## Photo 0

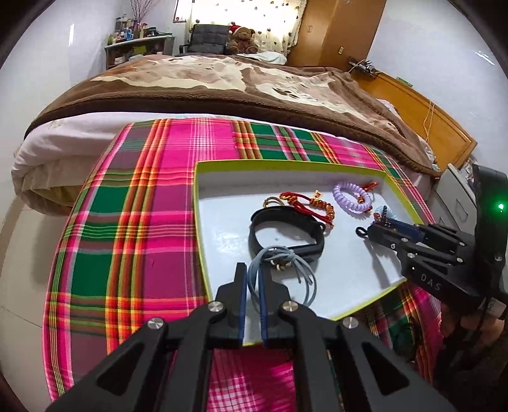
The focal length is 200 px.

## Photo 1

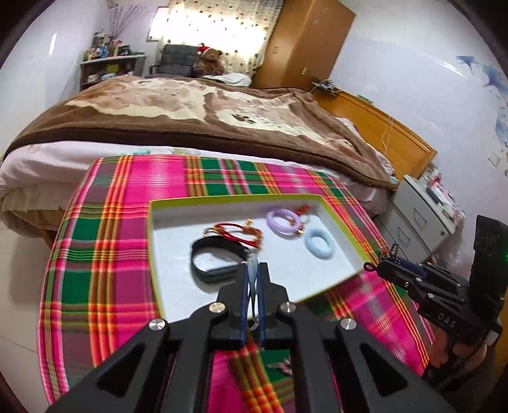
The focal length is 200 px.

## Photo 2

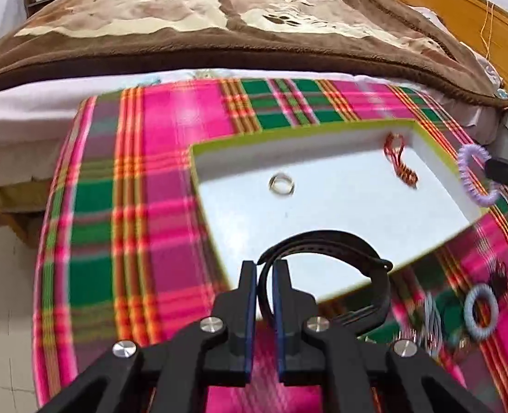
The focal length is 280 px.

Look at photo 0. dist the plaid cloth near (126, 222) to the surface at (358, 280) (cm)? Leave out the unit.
22.0
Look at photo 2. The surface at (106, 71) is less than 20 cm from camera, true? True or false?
false
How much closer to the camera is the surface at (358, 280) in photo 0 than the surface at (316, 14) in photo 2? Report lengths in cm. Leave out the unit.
76.4
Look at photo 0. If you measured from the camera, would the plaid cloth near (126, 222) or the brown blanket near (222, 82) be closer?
plaid cloth
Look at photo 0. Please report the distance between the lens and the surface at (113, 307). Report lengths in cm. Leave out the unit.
10.3
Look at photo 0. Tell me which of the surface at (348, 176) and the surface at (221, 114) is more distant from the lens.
surface at (221, 114)
